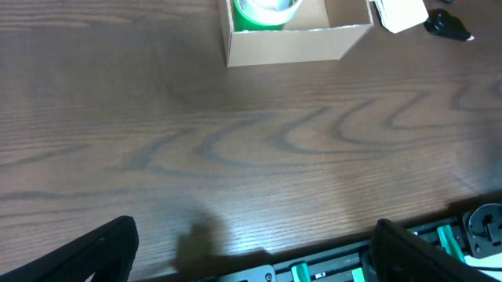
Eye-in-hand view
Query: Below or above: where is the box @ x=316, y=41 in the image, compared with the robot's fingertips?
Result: above
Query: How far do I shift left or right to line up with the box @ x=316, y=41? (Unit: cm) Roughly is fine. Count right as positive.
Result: 9
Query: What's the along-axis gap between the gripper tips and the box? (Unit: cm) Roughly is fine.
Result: 31
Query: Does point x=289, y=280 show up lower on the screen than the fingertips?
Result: yes
